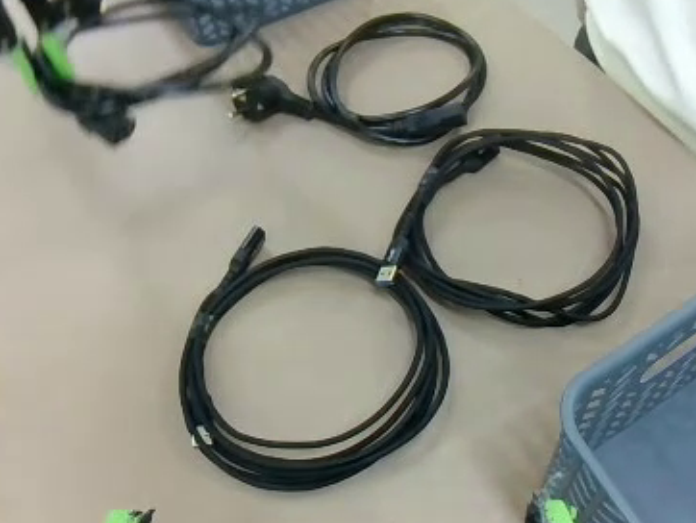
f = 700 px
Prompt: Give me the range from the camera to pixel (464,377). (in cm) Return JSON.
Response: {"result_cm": 42.5}

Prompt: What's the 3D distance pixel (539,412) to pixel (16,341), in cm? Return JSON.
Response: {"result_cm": 36.4}

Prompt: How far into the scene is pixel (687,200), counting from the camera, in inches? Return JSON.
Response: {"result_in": 19.5}

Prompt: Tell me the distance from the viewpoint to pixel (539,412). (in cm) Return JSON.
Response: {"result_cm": 40.8}

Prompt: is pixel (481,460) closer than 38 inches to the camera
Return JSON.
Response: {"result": true}

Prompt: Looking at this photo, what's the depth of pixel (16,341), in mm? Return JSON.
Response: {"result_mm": 463}

